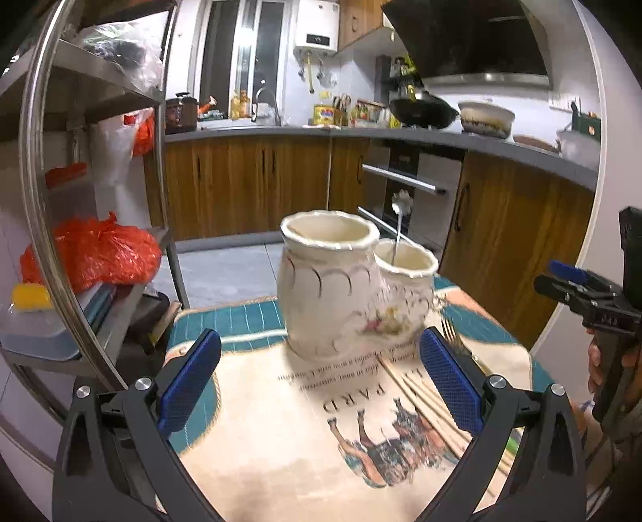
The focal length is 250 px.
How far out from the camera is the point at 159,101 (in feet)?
1.53

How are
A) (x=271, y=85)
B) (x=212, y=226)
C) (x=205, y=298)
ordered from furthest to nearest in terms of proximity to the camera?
(x=271, y=85) → (x=212, y=226) → (x=205, y=298)

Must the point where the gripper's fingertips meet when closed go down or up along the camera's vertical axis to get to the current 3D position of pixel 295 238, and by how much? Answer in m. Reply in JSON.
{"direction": "up", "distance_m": 0.054}

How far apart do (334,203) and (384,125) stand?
2.325ft

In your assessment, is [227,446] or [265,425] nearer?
[227,446]

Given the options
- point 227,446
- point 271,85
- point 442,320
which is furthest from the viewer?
point 271,85

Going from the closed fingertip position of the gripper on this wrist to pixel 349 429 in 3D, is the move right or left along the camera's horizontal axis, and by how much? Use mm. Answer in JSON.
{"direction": "right", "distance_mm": 27}

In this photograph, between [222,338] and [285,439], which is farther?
[222,338]

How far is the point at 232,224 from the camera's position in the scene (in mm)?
1511

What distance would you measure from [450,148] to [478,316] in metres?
0.56

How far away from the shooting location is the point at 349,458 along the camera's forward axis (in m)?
0.15

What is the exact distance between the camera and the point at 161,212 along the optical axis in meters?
0.64

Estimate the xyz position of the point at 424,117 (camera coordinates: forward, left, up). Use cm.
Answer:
(93.2, -50.1, 68.5)

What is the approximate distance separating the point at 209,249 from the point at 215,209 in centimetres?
28.3

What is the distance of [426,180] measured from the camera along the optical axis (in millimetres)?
742

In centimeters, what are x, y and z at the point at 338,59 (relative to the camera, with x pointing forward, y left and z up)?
(155.4, -17.7, 173.6)

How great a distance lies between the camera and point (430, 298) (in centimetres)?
23.9

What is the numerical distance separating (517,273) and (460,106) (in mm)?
688

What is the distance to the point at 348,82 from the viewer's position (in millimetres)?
1562

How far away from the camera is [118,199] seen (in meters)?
0.83

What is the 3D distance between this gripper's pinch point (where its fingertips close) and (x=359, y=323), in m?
0.09

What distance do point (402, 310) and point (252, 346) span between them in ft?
0.52

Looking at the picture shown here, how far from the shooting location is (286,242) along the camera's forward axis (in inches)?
7.61

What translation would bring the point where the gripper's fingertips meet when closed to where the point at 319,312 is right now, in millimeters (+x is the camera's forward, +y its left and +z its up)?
(65, -2, -4)

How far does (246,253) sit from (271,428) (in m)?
1.45

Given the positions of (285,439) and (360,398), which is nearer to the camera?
(285,439)

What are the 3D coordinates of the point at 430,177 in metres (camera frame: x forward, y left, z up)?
(0.718, -0.373, 0.286)
